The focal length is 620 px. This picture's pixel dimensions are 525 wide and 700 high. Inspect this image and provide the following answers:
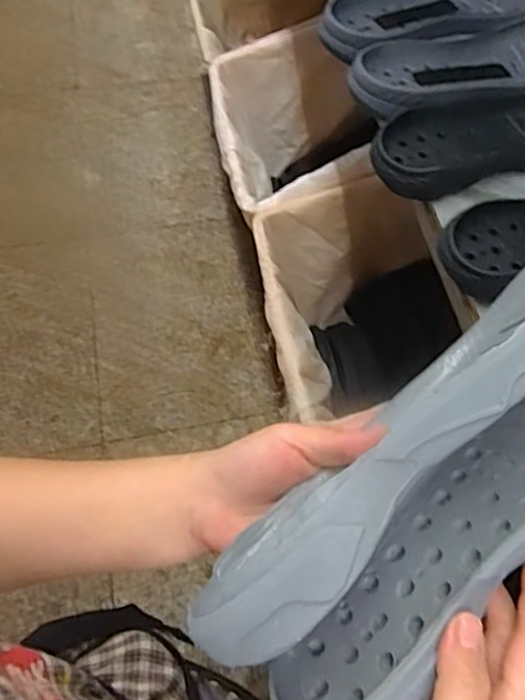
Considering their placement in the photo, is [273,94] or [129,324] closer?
[273,94]

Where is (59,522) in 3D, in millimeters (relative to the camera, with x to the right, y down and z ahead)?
(-109, 93, 343)

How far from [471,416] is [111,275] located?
5.102 feet

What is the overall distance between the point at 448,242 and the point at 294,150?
1.134m

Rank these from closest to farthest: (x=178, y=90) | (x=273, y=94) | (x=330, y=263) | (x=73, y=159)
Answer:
(x=330, y=263), (x=273, y=94), (x=73, y=159), (x=178, y=90)

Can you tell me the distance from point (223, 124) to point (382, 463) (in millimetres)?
1210

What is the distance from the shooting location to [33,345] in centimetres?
158.9

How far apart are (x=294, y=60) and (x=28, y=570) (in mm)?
1337

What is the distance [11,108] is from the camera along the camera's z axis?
6.590 feet

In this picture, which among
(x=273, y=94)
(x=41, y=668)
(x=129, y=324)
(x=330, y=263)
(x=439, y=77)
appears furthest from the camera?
(x=129, y=324)

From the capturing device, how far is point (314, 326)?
1.429m

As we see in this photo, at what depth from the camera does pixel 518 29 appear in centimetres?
69.9

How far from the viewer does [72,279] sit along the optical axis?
1713 mm

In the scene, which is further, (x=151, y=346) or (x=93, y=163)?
(x=93, y=163)

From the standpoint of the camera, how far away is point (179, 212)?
71.45 inches

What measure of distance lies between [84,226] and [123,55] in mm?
744

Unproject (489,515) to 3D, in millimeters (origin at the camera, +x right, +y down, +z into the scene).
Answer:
(112, 82, 304)

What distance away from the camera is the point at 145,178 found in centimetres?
188.8

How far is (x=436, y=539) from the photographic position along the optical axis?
31.1 centimetres

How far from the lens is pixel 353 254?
1380 mm

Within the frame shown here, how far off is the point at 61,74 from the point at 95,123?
0.285 meters

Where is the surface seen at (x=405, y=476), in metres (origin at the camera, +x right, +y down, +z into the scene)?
(0.062, 0.054, 0.266)

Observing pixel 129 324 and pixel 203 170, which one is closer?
pixel 129 324
